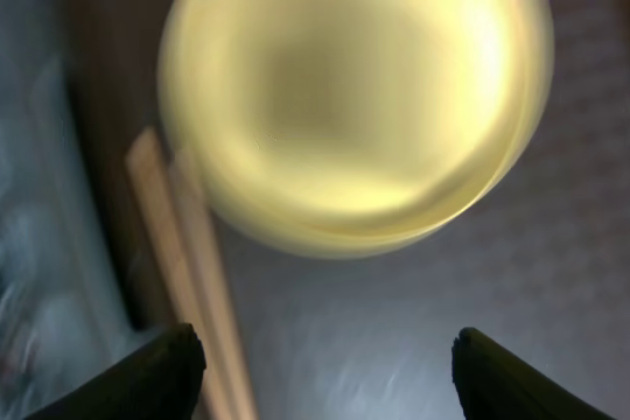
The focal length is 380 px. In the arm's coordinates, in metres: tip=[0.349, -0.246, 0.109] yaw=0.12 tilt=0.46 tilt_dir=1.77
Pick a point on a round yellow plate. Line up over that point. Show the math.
Round yellow plate: pixel (351, 106)
Spot straight below the gripper: (333, 271)
Offset right in the image: about 0.009 m
Offset up in the image: about 0.092 m
Image right, in the arm's axes = (cos(yaw), sin(yaw)) = (cos(0.12), sin(0.12)) = (0.993, 0.120)
Image up, in the arm's axes = (-sin(yaw), cos(yaw)) = (-0.120, 0.993)
Move = offset right * image right + offset up * image up = 0.009 * (0.993, 0.120) + 0.092 * (-0.120, 0.993) = (-0.002, 0.092) m
Target = tip + move = (0.349, -0.246) + (-0.002, 0.092) = (0.347, -0.154) m
Distance to move = sqrt((-0.002)^2 + 0.092^2) = 0.092 m
Already lined up (within 0.02 m)? 0.092 >= 0.02, so no
